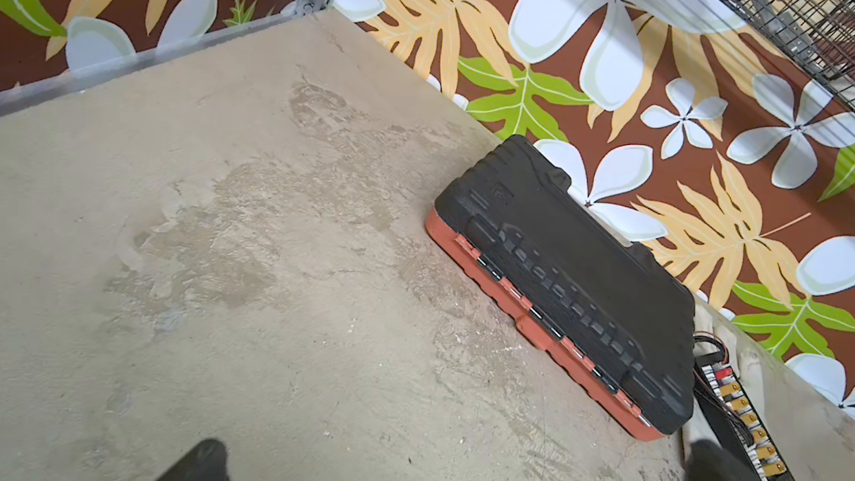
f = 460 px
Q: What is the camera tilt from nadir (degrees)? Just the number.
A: 51
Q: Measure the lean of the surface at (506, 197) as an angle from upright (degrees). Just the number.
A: 89
